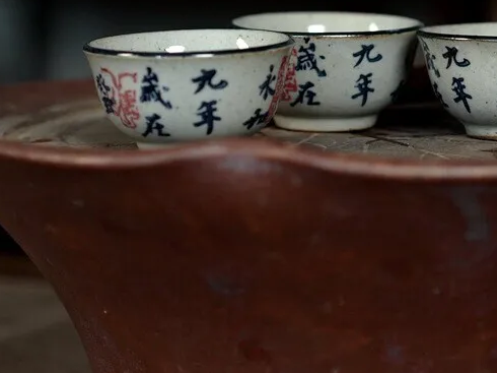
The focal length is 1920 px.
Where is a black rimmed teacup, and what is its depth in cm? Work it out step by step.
Position in the image: (190, 81)
Edge pixels: (96, 85), (283, 77)
Apparent size = sqrt((283 - 96)^2 + (85 - 77)^2) = 187 px
Real size ≈ 5.9 cm
Distance = focal length * real size / apparent size = 1920 * 5.9 / 187 = 60.6 cm
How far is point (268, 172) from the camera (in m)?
0.556
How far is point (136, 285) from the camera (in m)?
0.593
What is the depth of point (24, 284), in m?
0.881
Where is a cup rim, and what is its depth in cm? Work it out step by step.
Position in the image: (186, 54)
Edge pixels: (82, 48), (293, 42)
Apparent size = sqrt((293 - 82)^2 + (48 - 42)^2) = 211 px
Real size ≈ 6.7 cm
Distance = focal length * real size / apparent size = 1920 * 6.7 / 211 = 61.0 cm
